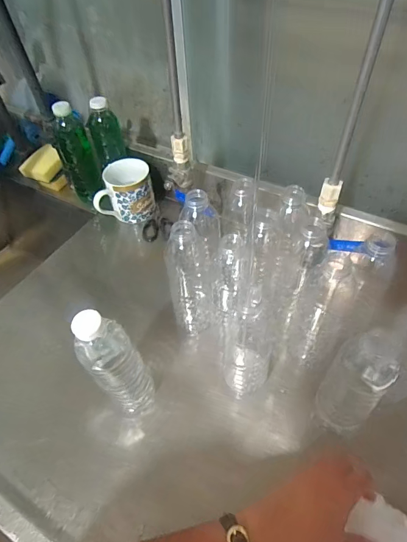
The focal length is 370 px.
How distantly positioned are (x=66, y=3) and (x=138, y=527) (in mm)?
956

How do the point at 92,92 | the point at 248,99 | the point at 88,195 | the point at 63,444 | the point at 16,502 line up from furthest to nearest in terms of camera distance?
1. the point at 92,92
2. the point at 88,195
3. the point at 248,99
4. the point at 63,444
5. the point at 16,502

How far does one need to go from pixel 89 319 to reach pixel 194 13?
530 millimetres

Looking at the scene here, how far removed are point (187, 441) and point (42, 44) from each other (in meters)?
0.943

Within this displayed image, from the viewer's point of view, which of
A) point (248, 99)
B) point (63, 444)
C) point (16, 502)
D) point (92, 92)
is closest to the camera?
point (16, 502)

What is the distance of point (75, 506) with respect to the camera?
45.7 cm

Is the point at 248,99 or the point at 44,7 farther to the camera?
the point at 44,7

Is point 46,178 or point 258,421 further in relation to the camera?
point 46,178

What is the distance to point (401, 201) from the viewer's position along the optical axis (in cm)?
63.4

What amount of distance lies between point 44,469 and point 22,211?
83.1 centimetres

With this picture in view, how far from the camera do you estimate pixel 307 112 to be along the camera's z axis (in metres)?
0.679

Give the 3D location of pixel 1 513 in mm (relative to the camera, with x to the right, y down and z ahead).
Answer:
(-244, 293, 450)

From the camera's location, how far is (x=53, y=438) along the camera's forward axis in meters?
0.518

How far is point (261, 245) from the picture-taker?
518mm

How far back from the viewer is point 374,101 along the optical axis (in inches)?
23.02

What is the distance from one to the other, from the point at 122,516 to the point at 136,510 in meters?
0.018

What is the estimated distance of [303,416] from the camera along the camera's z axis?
508 millimetres

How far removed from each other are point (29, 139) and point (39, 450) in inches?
26.42

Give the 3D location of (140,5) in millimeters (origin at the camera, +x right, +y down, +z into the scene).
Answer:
(-119, -499, 701)

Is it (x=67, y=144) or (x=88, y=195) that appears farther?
(x=88, y=195)

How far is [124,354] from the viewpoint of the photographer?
0.436 m

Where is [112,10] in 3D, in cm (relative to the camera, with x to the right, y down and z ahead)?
(-17.8, -51.0, 72.9)

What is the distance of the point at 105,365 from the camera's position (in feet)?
1.394
